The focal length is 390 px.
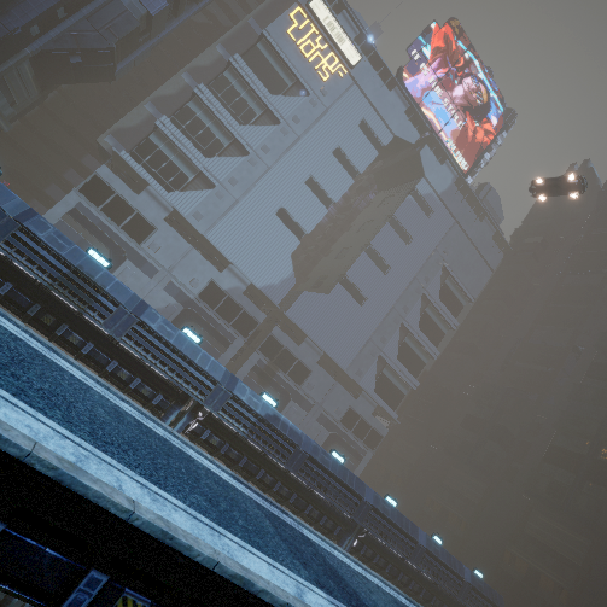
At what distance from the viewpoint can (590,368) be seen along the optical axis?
46.7m

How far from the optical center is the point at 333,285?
5266cm

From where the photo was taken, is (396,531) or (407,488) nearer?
(396,531)

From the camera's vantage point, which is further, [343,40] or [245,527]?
[343,40]

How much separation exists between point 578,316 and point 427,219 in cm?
2621

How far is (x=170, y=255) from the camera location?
141 ft

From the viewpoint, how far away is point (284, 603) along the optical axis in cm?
515

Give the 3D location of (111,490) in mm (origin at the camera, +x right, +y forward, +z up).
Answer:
(-2129, 4382, -2076)

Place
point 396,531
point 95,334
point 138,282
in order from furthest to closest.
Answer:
point 138,282, point 396,531, point 95,334

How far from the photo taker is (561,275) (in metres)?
63.6

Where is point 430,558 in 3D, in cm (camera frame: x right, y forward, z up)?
(872, 2654, -1744)

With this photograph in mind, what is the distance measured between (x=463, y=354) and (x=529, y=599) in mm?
33746

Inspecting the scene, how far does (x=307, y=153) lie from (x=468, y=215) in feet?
97.2

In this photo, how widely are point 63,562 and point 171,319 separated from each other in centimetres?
4050

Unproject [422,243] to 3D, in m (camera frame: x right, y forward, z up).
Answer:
(18.24, 58.19, 9.23)

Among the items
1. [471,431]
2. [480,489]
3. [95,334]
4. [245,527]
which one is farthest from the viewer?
[471,431]

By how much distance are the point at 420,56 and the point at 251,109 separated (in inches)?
1137

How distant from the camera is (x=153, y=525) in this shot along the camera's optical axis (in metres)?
4.42

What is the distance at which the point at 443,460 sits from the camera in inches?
2207

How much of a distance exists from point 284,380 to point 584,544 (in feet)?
116

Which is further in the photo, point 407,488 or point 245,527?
point 407,488

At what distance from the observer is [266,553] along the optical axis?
6332 mm

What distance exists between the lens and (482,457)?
48.4m
